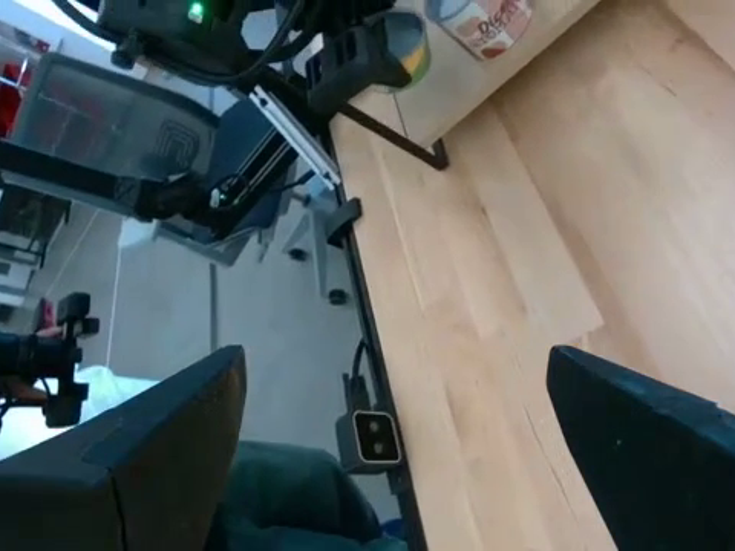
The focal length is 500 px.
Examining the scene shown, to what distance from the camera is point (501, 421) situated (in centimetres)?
36.5

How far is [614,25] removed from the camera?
1.245ft

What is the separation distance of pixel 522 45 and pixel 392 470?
0.360 metres

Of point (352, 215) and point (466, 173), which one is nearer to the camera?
point (466, 173)

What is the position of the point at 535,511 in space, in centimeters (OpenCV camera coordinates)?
(11.2, 15.8, 33.0)

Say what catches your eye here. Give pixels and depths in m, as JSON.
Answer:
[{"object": "shelf", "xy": [487, 65], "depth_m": 0.404}]

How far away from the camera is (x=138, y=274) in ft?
12.509

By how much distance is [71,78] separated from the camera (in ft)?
4.945

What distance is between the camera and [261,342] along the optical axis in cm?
227.0

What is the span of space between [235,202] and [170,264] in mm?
2861

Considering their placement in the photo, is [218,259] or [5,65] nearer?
[218,259]

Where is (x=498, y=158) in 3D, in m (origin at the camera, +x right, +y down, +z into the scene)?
(0.112, -0.100, 0.429)

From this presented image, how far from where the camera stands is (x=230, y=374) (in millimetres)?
93

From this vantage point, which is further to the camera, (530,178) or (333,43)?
(530,178)

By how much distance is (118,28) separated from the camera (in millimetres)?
261

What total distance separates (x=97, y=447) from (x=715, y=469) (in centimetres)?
8.0

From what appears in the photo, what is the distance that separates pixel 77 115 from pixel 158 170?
0.280 m

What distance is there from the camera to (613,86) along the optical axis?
36.7cm
